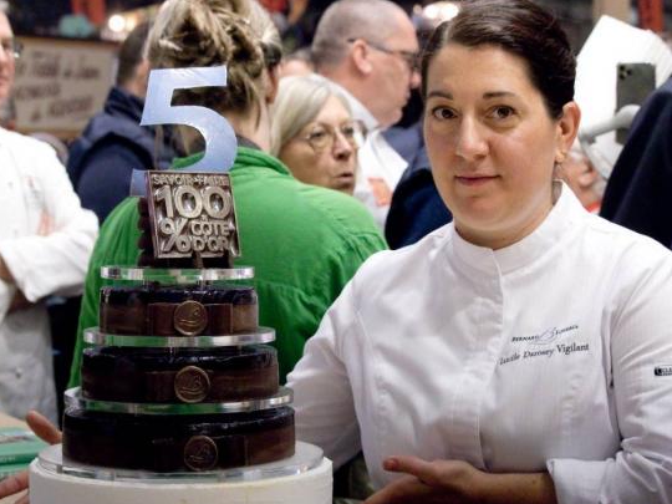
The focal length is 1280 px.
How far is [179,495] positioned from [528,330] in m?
0.62

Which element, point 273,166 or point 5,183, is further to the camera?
point 5,183

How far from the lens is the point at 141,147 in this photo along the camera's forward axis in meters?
4.57

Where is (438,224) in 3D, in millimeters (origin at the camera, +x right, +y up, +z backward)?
(235, 63, -2923)

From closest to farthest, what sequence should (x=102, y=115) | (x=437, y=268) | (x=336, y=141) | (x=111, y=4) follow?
1. (x=437, y=268)
2. (x=336, y=141)
3. (x=102, y=115)
4. (x=111, y=4)

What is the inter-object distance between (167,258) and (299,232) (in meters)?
0.69

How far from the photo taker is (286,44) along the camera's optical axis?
7211mm

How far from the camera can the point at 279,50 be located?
2.59m

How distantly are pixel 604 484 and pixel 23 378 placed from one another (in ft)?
8.39

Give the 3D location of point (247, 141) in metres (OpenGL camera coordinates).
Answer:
(-0.17, 0.22, -2.50)

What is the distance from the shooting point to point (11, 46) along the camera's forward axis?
14.1 feet

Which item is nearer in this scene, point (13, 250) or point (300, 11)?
point (13, 250)

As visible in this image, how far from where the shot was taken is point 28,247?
393 centimetres

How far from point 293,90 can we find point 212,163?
2.05m

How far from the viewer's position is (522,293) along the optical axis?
197cm

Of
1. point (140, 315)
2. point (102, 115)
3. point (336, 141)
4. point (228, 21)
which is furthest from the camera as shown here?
point (102, 115)

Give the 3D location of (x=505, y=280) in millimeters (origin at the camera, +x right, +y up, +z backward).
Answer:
(263, -44, -1981)

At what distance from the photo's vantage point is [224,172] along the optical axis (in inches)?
72.9

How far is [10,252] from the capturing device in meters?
3.90

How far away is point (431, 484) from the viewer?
75.1 inches

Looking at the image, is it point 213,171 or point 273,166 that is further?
point 273,166

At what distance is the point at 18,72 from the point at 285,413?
16.9 feet

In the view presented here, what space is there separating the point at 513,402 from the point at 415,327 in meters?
0.22
